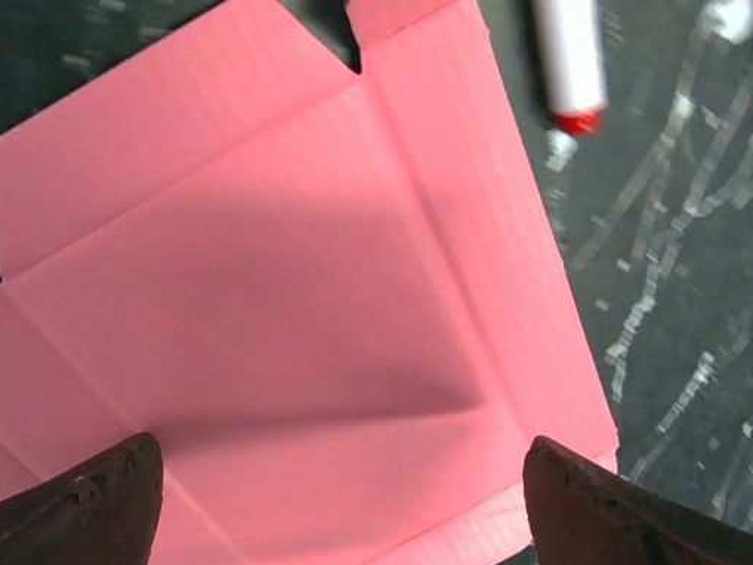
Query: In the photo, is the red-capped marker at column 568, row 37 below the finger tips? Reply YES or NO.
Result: NO
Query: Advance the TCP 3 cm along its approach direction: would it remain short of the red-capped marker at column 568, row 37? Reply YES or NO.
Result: YES
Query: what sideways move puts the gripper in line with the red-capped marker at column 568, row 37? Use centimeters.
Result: 4.4 cm to the right
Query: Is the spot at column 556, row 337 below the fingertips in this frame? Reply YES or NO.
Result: NO
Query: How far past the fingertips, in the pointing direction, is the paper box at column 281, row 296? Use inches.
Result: approximately 0.7 in
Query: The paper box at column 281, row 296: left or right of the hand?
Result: left
